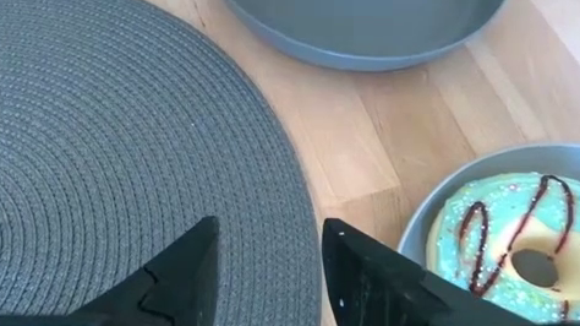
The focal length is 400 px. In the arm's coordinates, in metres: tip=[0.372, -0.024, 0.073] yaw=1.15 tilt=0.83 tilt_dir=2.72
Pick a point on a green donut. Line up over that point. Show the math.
Green donut: at (530, 248)
Where the gripper would land: (260, 297)
Error right in the image ≈ 0.114 m
Error up in the image ≈ 0.017 m
Image right, in the arm's axes = (cos(yaw), sin(yaw)) = (cos(1.15), sin(1.15)) = (0.408, 0.913)
Image up, in the arm's axes = (-sin(yaw), cos(yaw)) = (-0.913, 0.408)
Move = error right * image right + error up * image up = 0.114 * (0.408, 0.913) + 0.017 * (-0.913, 0.408) = (0.031, 0.111) m
Target = tip + move = (0.372, -0.024) + (0.031, 0.111) = (0.403, 0.087) m
Distance to move = sqrt(0.031^2 + 0.111^2) = 0.115 m
Lined up to begin with (within 0.02 m)? 0.115 >= 0.02, so no
